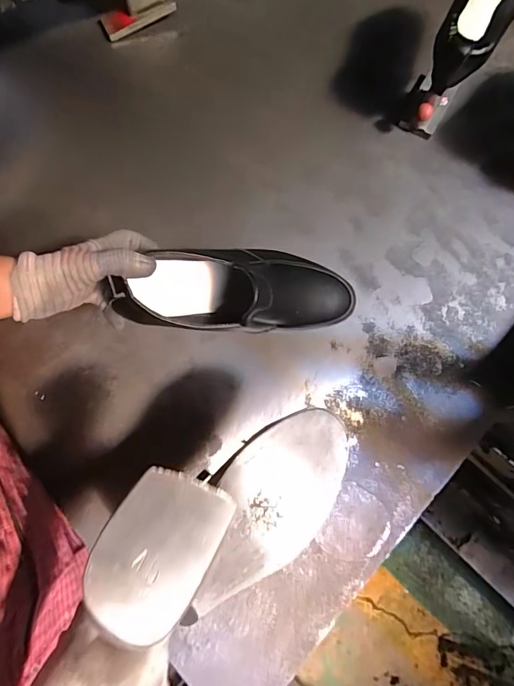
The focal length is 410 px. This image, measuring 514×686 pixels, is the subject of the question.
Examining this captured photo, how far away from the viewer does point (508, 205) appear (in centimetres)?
68.9

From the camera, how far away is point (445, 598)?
1.246 m

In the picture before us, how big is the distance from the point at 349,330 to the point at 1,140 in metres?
0.805

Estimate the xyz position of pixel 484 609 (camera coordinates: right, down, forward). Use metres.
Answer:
(0.586, 0.683, 1.244)

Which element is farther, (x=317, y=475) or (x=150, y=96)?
(x=150, y=96)

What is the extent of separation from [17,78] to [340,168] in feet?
2.231

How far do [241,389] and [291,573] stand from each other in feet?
0.736

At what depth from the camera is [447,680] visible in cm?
120.7

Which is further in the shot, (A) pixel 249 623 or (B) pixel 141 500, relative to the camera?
(A) pixel 249 623

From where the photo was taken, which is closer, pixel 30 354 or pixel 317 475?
pixel 317 475

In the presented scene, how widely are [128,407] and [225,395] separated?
0.434 feet

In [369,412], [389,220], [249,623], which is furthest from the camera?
[389,220]

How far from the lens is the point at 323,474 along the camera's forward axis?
39.3 centimetres

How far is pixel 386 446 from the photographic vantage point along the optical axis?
0.588 metres

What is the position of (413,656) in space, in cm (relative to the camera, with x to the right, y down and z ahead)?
(39.0, 78.4, 121.3)

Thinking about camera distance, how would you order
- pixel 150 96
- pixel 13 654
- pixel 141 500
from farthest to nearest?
1. pixel 150 96
2. pixel 13 654
3. pixel 141 500

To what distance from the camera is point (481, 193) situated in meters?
0.697

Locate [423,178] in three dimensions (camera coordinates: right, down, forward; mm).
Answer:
(275, -282, 683)

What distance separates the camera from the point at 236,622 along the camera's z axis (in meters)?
0.530

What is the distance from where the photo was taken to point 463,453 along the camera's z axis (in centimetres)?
59.4

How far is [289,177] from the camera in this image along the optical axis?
0.672 m

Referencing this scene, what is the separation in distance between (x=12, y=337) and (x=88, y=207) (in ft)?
0.783

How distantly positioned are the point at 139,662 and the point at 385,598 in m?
1.151
